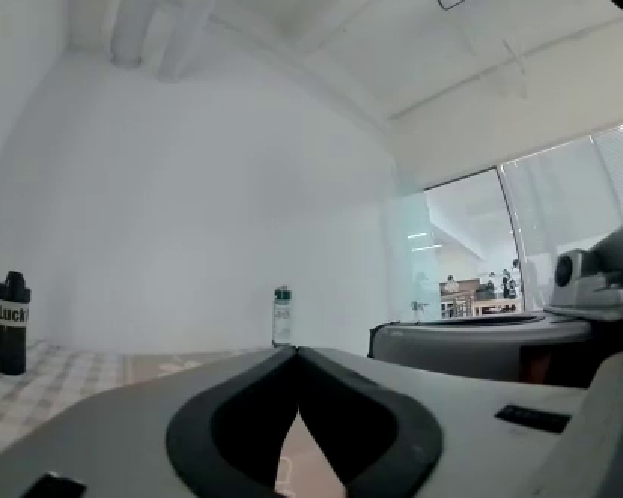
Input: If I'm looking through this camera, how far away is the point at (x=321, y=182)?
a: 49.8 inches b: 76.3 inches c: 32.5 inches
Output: a
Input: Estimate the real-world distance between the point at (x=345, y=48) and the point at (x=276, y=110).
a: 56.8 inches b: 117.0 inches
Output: a
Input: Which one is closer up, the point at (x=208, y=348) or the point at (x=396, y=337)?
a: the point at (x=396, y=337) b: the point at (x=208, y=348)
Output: a
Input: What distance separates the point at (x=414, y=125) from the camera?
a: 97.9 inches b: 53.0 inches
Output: a
